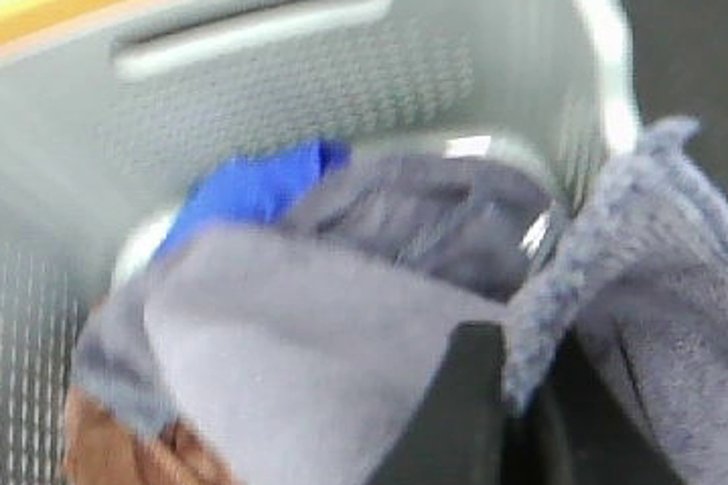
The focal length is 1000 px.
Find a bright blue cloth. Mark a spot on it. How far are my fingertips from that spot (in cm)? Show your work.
Where the fingertips would meet: at (502, 393), depth ≈ 12.1 cm
Bright blue cloth: at (248, 189), depth ≈ 45.8 cm
Ahead = object depth − fingertip depth = 45.8 − 12.1 = 33.7 cm
Right of the fingertips ≈ -11.6 cm
Down from the fingertips ≈ -0.5 cm
Distance = √(ahead² + right² + down²) = √(33.7² + (-11.6)² + (-0.5)²) = 35.6 cm
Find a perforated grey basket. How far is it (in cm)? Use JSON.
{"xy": [441, 13], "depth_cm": 41.1}
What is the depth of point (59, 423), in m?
0.43
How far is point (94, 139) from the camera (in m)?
0.43
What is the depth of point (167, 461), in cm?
40.6
